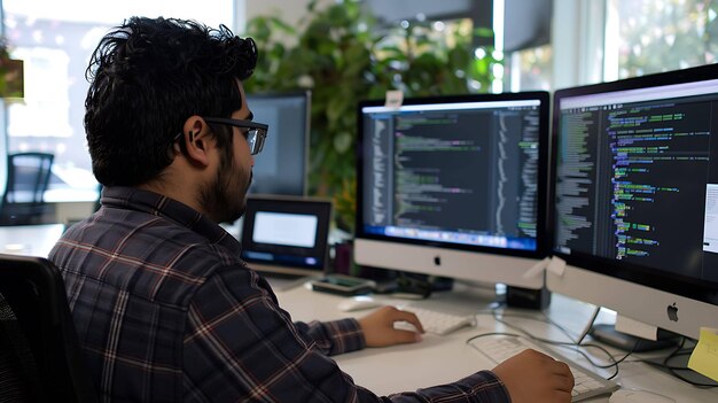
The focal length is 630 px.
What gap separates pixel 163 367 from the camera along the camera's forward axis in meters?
0.74

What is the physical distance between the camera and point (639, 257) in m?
1.17

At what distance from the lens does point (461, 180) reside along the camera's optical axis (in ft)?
5.20

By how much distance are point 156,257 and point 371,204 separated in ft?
3.34

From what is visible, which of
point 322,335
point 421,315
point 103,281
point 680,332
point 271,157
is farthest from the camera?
point 271,157

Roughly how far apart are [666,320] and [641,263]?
113 mm

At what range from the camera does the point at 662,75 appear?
3.66 feet

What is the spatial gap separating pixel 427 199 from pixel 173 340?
1001 mm

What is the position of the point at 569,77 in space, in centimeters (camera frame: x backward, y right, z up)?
(-246, 81, 48)

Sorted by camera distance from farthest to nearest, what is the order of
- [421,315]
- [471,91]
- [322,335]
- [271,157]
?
[471,91] > [271,157] > [421,315] > [322,335]

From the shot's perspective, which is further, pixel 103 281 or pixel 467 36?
pixel 467 36

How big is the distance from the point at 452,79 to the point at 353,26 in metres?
0.51

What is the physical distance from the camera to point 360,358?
1.26m

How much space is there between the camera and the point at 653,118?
44.8 inches

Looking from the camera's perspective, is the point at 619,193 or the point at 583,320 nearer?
the point at 619,193

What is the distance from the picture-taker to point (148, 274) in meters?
0.77

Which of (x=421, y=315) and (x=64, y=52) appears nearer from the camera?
(x=421, y=315)

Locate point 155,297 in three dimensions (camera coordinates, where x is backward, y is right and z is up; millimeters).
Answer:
(-748, -240, -114)

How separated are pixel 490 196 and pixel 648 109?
18.6 inches

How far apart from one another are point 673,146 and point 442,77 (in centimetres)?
145

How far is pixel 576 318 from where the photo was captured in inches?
61.8

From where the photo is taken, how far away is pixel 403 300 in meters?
1.74

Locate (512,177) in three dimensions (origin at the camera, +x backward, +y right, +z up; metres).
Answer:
(-1.52, 0.37, 0.06)
